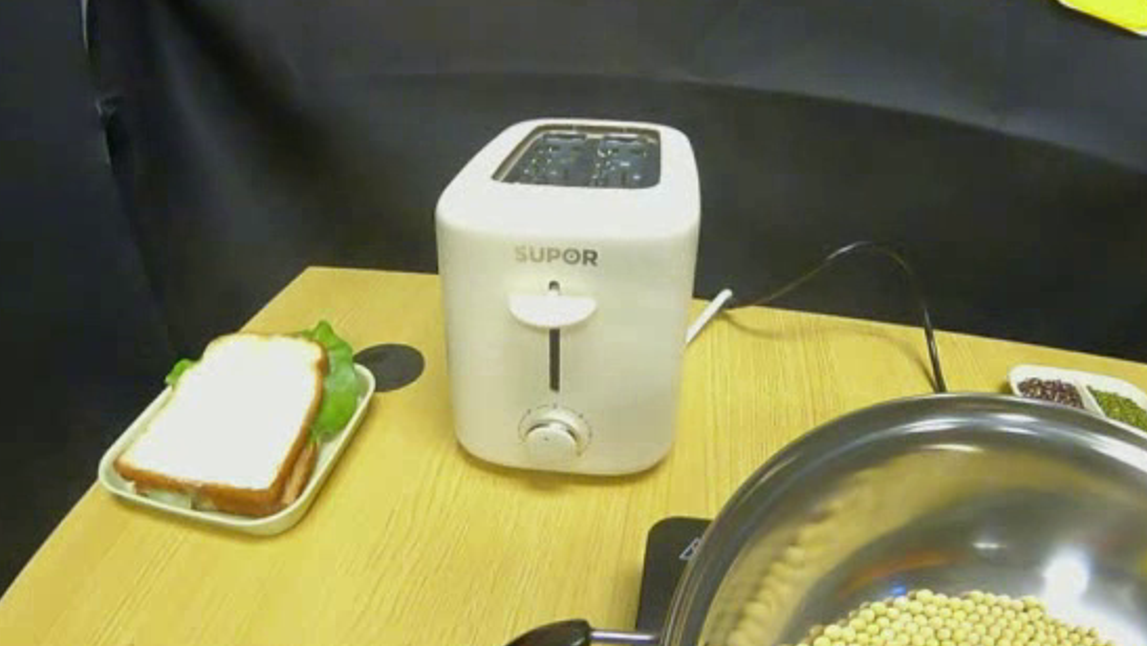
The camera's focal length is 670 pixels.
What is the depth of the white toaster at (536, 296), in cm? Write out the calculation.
Physical span ≈ 10.7 cm
Endpoints: (443, 296), (690, 296)
Apparent span = 690 - 443 = 247 px
Depth = focal length × physical span / apparent span = 670 × 10.7 / 247 = 29.0 cm
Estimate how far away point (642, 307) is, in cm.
27.8
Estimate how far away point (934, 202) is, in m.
0.537
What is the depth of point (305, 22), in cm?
44.9
